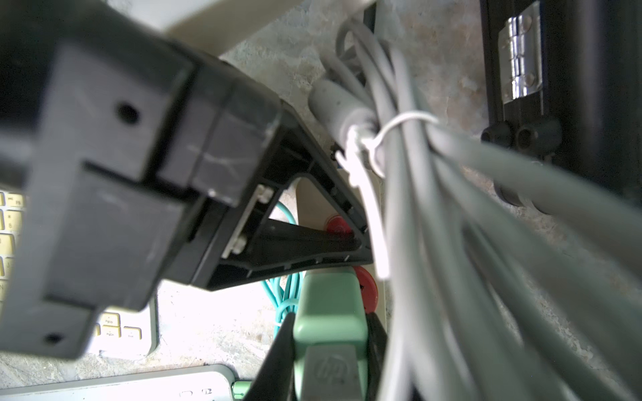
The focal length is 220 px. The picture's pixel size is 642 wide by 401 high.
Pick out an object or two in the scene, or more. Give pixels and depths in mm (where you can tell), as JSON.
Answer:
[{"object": "power strip", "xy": [309, 197]}, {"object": "green charger", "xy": [330, 298], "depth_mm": 86}]

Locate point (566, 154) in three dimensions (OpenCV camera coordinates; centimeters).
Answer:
(10.0, -1.7, 9.3)

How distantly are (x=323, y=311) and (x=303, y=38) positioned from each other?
0.483 feet

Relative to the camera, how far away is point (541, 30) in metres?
0.10

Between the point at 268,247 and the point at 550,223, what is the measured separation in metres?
0.18

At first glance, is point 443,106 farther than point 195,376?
No

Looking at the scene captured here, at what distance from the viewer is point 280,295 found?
0.463 ft

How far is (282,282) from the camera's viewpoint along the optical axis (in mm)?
144

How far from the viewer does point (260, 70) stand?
0.482 feet

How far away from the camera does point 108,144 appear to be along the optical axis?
3.7cm

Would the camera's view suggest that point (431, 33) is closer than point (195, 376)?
Yes

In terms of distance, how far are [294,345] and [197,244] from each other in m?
0.04

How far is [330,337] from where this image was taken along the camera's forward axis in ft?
0.24

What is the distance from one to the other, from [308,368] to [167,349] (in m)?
0.17

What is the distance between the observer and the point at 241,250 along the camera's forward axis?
81 millimetres

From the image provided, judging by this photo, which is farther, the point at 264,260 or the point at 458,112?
the point at 458,112

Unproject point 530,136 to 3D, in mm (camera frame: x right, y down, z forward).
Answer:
(95, -27, 104)

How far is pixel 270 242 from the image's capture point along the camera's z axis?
90 millimetres
